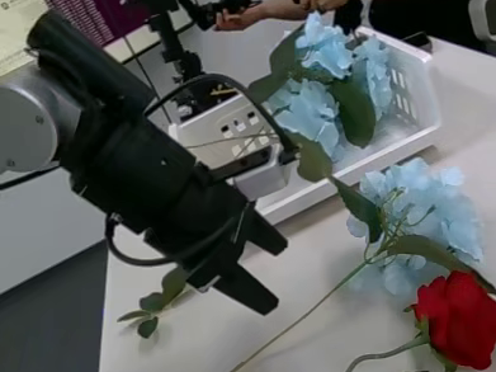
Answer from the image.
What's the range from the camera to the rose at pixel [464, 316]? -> 37.3 cm
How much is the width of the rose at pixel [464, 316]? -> 7.3 cm
